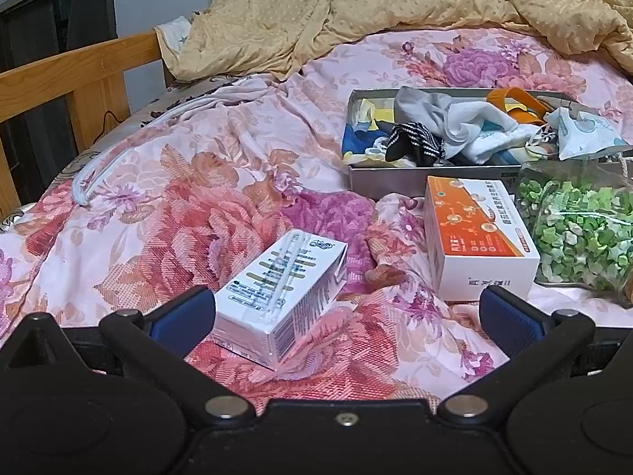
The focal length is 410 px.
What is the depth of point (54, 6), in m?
1.421
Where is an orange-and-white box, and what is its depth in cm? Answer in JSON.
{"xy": [480, 244], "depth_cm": 30.5}
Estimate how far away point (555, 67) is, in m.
0.659
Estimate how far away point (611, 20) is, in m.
0.581
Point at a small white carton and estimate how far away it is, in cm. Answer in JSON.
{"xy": [259, 333], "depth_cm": 23.3}
